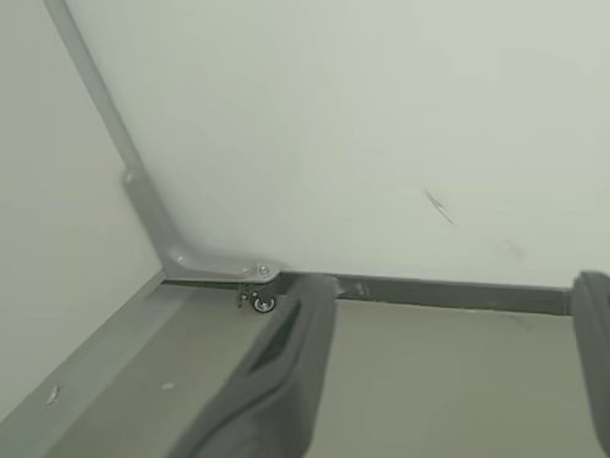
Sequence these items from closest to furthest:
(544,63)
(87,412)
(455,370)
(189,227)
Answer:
(544,63) < (455,370) < (87,412) < (189,227)

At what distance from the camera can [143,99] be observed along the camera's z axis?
104.1 cm

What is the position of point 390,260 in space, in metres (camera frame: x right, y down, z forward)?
(0.137, 0.048, 0.971)

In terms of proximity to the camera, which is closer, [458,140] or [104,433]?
[458,140]

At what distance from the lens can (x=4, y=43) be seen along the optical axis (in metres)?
0.94

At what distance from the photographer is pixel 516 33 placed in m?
0.69

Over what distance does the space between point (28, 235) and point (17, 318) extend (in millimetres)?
119

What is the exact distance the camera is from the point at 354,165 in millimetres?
906

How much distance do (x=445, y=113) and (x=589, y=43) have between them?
198 millimetres

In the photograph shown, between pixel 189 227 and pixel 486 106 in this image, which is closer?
pixel 486 106

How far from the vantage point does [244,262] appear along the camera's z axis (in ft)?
3.67

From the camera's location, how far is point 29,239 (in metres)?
0.95

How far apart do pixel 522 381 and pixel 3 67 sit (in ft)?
2.71

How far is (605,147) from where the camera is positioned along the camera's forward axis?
70.2 cm

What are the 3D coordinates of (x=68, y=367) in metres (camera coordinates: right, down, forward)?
(-0.361, 0.217, 0.991)

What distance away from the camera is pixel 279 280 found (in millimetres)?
1074

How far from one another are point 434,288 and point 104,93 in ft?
1.99

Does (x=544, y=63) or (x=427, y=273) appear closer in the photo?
(x=544, y=63)

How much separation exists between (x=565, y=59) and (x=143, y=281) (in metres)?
0.79

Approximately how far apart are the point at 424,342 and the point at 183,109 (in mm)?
515

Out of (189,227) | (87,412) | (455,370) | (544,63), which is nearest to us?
(544,63)

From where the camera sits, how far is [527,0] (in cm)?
66.8

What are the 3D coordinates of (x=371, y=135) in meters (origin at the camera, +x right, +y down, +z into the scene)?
(0.095, -0.129, 0.865)
